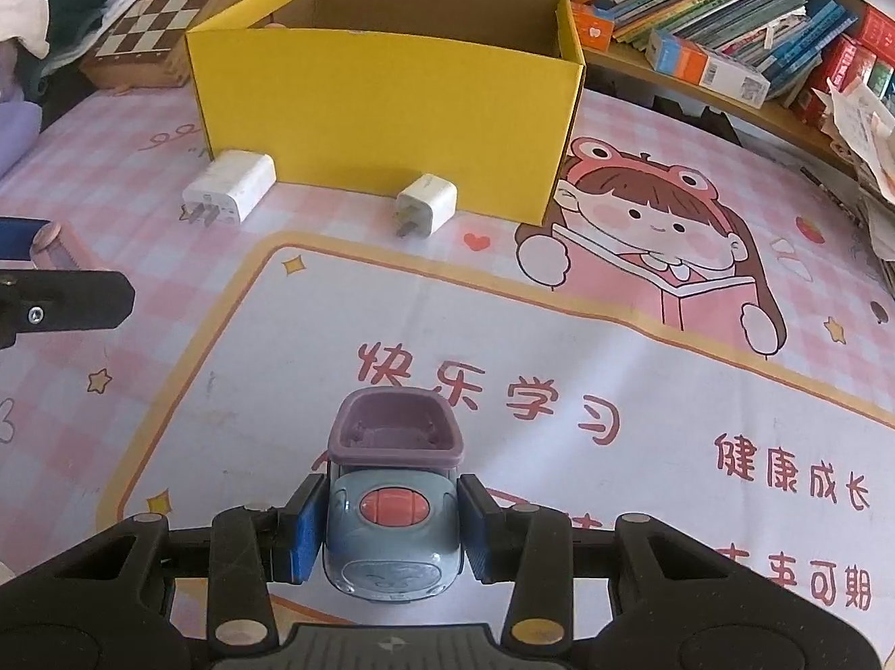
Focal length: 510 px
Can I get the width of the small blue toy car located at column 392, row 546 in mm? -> 31
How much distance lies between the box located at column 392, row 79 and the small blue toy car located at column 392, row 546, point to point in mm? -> 245
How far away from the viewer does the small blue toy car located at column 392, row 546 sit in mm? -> 112
